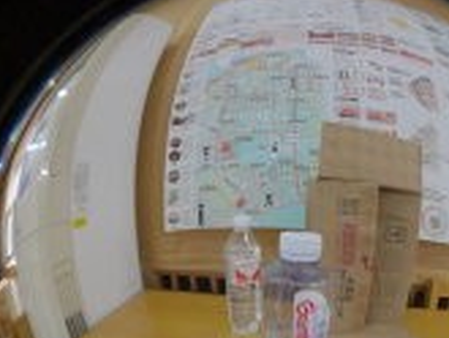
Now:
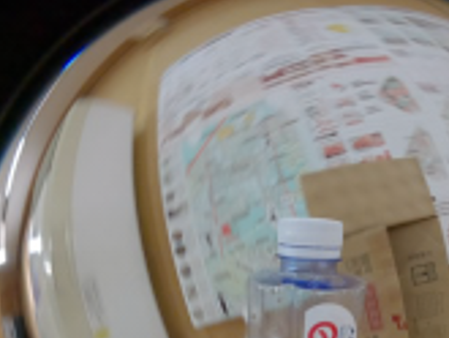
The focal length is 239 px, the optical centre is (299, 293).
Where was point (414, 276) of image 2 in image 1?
[387, 234]
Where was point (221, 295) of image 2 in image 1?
[202, 206]
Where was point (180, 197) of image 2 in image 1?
[191, 108]
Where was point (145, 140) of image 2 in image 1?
[174, 52]
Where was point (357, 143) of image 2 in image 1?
[372, 114]
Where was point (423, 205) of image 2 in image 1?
[413, 182]
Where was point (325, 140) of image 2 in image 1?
[344, 102]
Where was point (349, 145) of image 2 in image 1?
[364, 114]
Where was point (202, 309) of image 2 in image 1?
[178, 215]
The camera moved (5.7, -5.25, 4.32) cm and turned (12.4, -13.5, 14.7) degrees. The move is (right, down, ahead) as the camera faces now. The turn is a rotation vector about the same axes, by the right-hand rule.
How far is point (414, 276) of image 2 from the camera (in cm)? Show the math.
Same point in image 1: (387, 234)
Lens distortion: too large to triangulate
Estimated depth ≈ 37.5 cm
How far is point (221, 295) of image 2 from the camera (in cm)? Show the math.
Same point in image 1: (202, 206)
Lens distortion: too large to triangulate
Estimated depth ≈ 64.4 cm
